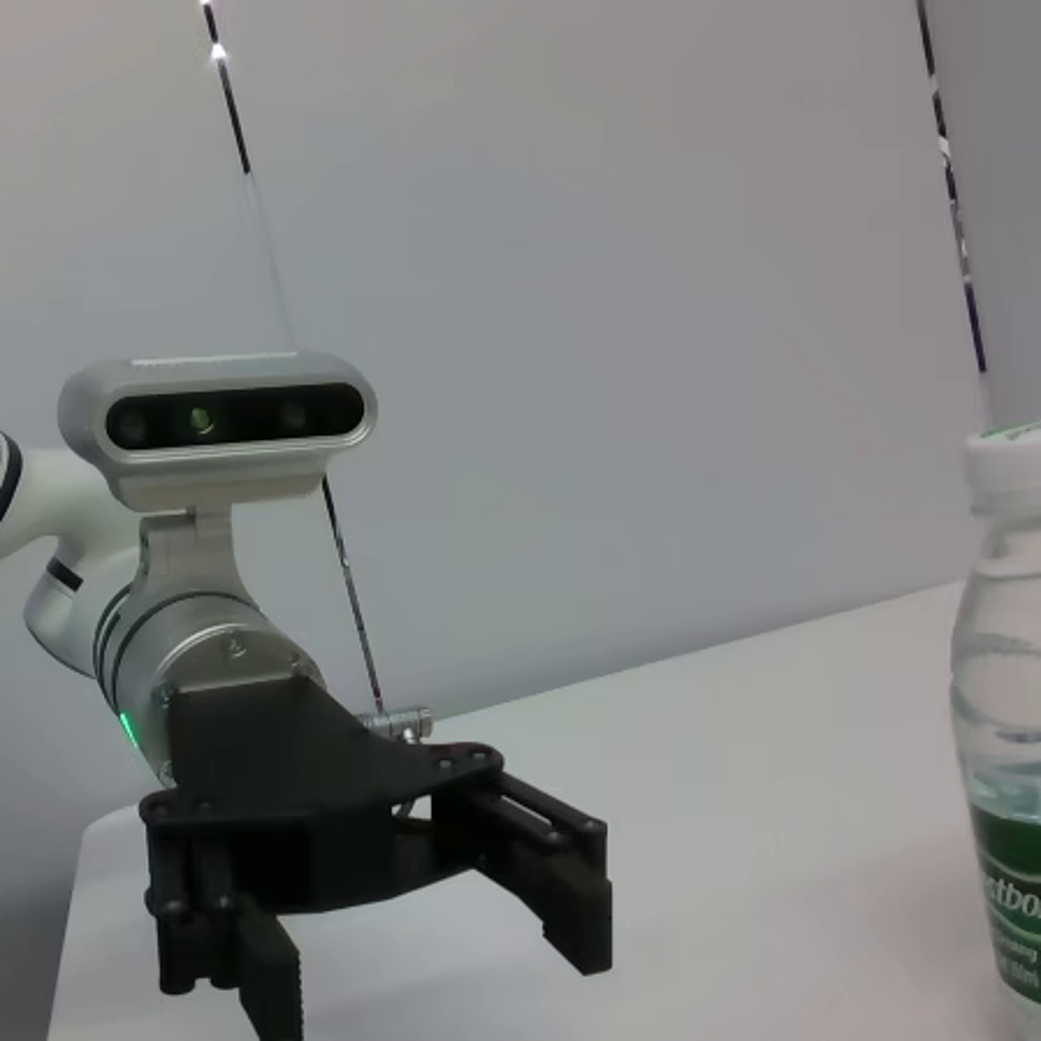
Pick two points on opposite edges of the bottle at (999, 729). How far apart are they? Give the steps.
Physical size ≈ 14.6 cm
Endpoints: (999, 430), (999, 967)
Apparent size = 967 - 430 = 537 px
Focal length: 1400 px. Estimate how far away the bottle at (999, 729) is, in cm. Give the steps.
Depth = focal length · physical size / apparent size = 1400 · 14.6 / 537 = 38.1 cm
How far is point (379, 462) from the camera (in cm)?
83.1
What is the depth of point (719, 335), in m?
0.83
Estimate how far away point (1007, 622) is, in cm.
35.5
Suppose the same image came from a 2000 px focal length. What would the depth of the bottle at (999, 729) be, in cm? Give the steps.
Depth = focal length · physical size / apparent size = 2000 · 14.6 / 537 = 54.4 cm
